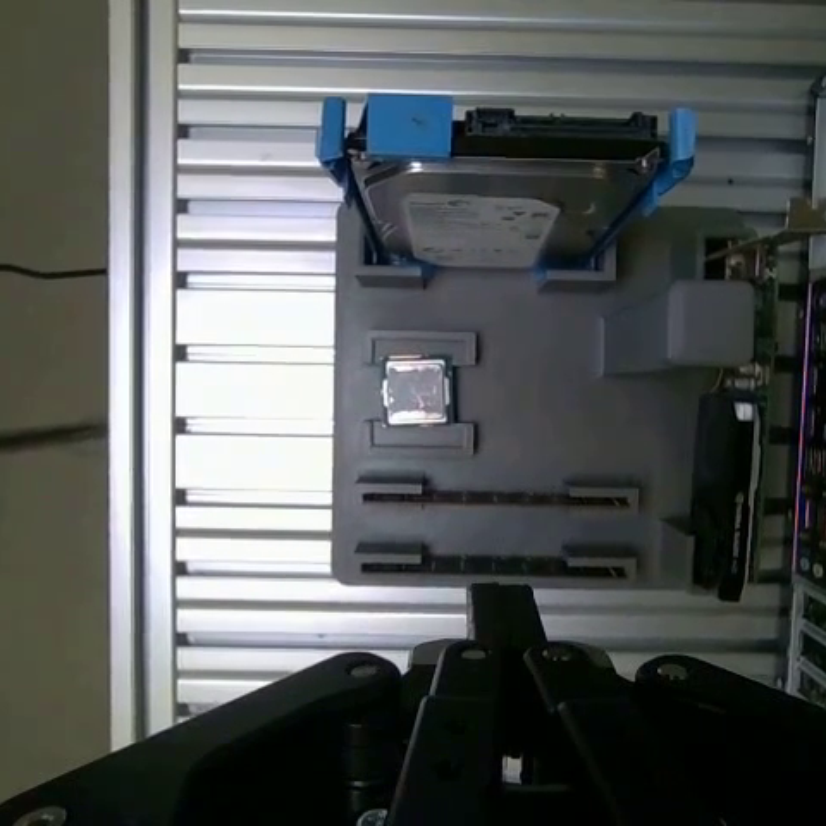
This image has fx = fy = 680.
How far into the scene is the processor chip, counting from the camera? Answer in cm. 35.0 centimetres
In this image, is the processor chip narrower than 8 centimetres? yes
